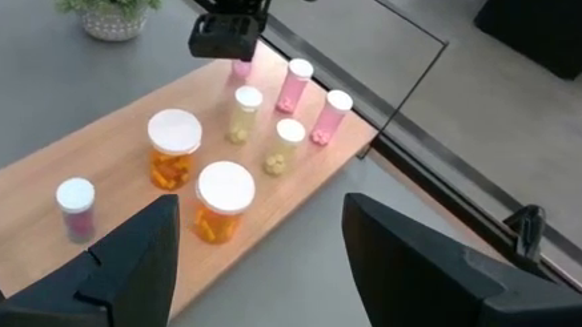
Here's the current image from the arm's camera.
The side offset from the fingertips to the small medicine bottle seen at (175, 132) works out to 6 cm left.
The cap seen at (225, 180) is at a depth of 34 cm.
In the photo, the cap seen at (225, 180) is found to the left of the gripper.
The forward offset of the small medicine bottle seen at (175, 132) from the gripper's fingertips along the tool axis is 24 cm.
